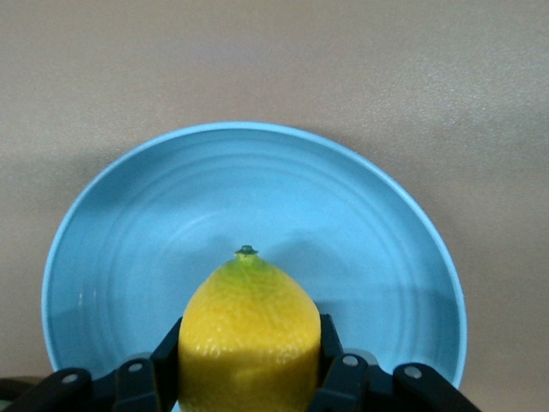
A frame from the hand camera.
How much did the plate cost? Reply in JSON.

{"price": null, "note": "can't tell from the photo"}

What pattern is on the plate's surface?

Faint concentric rings

which one closer to camera, the lemon at pixel (249, 339) or the blue plate at pixel (138, 232)?

lemon

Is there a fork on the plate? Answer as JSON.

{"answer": "no"}

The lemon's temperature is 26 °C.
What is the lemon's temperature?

The lemon's temperature is 26 °C.

distance from camera to the point at (471, 57) in cm? A rough figure will do.

15

